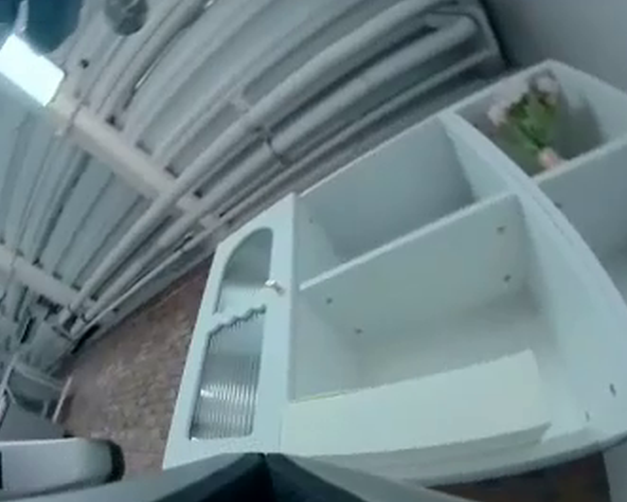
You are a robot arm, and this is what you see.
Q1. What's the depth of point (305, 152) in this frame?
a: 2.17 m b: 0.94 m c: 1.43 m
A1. c

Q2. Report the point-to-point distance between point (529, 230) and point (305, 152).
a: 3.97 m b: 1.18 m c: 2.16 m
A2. b

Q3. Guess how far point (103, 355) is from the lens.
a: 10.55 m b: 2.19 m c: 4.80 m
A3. b

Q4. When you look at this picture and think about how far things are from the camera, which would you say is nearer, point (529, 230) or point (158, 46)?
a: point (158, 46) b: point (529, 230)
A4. b

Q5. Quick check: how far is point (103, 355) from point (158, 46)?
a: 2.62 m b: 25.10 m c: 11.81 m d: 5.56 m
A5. a

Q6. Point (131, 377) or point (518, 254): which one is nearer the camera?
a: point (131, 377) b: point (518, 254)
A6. b

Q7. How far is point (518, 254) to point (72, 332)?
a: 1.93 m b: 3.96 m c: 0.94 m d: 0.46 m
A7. b

